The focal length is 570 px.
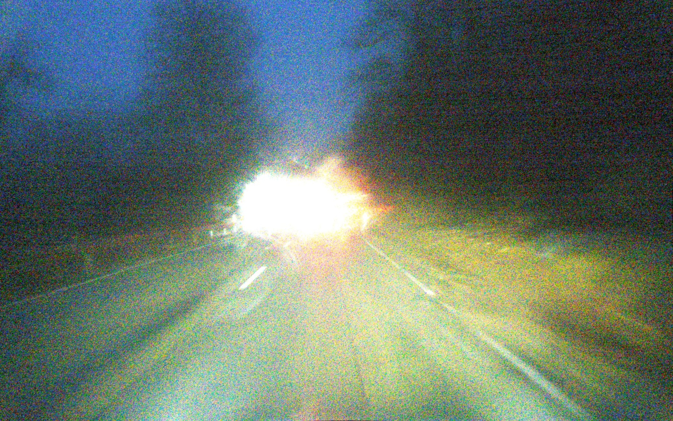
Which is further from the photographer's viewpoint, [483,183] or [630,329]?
[483,183]

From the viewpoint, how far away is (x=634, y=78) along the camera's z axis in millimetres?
12780

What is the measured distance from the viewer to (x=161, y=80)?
42.4 m

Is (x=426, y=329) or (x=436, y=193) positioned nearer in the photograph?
(x=426, y=329)

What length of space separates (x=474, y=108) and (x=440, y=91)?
181 centimetres

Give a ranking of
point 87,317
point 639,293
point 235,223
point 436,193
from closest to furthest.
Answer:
point 639,293
point 87,317
point 436,193
point 235,223

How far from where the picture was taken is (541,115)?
1679cm

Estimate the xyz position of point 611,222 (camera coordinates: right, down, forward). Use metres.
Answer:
(5.60, 0.32, 11.76)

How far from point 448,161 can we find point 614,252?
965 inches

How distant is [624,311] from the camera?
7.11 m

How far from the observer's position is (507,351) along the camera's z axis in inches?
250

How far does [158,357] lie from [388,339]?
2670 millimetres

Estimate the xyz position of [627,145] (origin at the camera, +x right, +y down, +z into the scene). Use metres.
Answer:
(7.20, -1.49, 14.27)

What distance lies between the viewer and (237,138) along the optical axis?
197ft

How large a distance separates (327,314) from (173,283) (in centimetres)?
513

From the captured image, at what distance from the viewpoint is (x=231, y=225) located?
38485 mm

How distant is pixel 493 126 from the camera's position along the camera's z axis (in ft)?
79.3

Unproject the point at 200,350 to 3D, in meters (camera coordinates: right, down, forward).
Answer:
(-1.61, 1.55, 6.44)

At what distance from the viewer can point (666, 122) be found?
1385cm

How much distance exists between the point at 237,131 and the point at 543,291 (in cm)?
5432

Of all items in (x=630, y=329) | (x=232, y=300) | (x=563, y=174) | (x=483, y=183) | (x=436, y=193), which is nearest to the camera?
(x=630, y=329)

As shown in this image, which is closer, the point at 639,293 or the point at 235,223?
the point at 639,293

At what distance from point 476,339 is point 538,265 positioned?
13.9ft
